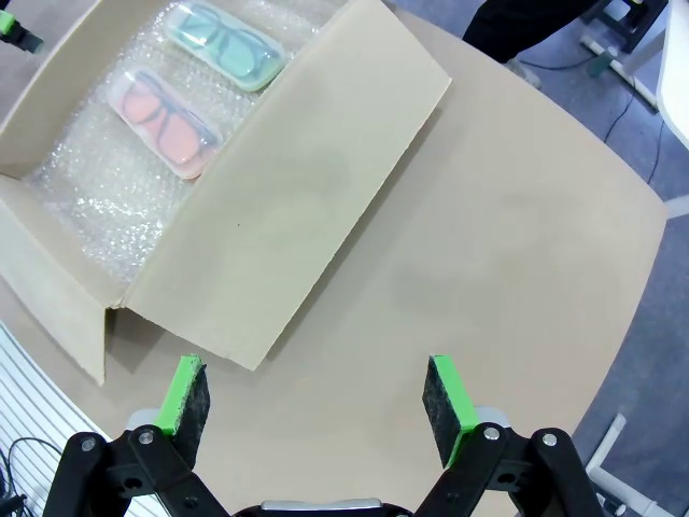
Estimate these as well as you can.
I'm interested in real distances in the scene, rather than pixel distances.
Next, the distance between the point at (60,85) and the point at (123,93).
0.08 m

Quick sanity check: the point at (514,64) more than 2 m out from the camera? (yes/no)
no

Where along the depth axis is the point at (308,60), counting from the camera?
0.28 m

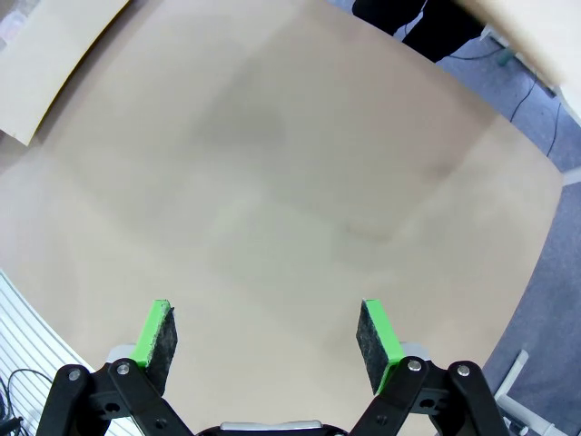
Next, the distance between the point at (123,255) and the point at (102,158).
0.13 m

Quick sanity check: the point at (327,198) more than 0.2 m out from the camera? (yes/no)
yes

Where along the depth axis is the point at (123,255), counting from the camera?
0.37 m

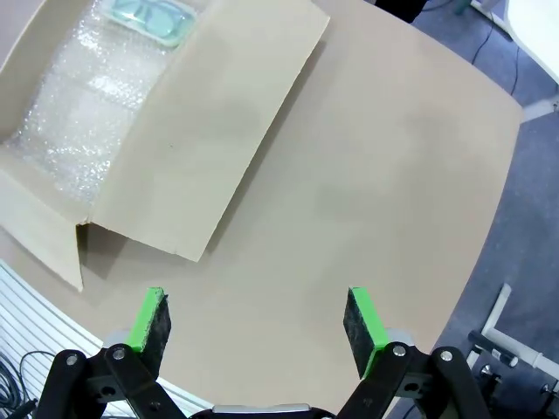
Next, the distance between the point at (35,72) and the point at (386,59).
0.50 m

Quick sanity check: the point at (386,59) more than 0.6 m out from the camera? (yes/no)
no

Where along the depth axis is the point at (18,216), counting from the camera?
0.30 m

